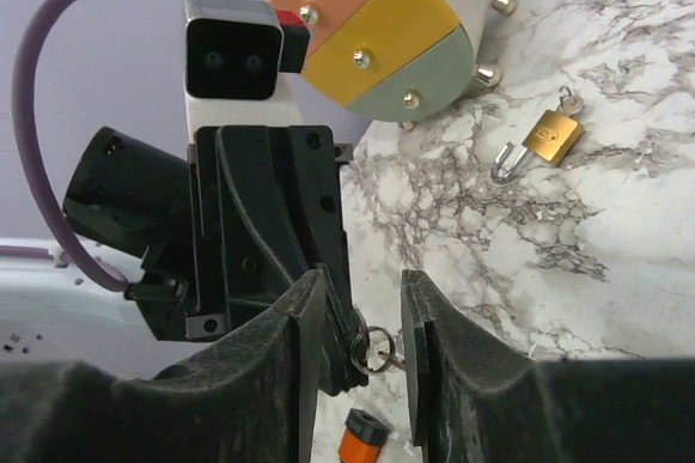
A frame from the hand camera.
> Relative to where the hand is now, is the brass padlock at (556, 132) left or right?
right
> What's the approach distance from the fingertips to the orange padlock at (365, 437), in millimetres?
32 millimetres
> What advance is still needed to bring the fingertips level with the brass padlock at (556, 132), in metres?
0.230 metres
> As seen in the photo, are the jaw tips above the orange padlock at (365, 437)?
yes
